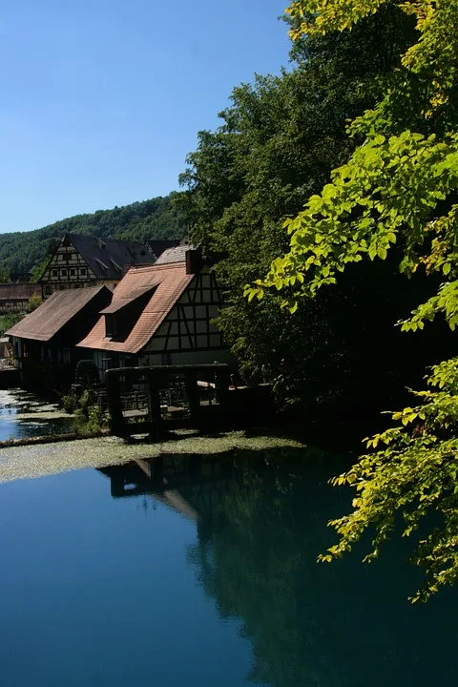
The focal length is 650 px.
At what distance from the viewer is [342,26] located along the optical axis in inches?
289

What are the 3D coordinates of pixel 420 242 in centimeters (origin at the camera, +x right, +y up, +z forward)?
(128, 67, 434)

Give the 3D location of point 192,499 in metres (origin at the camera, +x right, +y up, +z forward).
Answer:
(-0.97, -4.14, 17.28)

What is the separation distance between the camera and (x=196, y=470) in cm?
1948

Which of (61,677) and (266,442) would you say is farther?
(266,442)

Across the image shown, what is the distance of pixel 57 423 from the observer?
2717cm

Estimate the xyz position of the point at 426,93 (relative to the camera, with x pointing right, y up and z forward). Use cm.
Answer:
(171, 218, 566)

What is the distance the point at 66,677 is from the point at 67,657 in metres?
0.51

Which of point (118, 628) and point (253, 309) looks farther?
point (253, 309)

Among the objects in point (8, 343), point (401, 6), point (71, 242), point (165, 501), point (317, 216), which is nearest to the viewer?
point (317, 216)

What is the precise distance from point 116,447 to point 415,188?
63.0ft

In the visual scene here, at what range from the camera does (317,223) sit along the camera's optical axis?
3961 millimetres

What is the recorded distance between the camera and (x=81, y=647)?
981 centimetres

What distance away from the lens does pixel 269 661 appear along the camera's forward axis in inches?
369

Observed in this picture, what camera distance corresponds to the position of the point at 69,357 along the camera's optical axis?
3512 centimetres

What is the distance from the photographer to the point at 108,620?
10.6 metres

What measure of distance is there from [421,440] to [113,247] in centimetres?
7607

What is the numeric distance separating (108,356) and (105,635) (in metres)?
21.2

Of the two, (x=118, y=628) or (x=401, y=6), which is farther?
(x=118, y=628)

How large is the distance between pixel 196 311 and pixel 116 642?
65.6 ft

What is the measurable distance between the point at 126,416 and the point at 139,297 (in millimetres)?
7412

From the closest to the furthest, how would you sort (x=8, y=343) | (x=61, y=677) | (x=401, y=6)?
(x=401, y=6) < (x=61, y=677) < (x=8, y=343)

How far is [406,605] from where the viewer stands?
35.0 feet
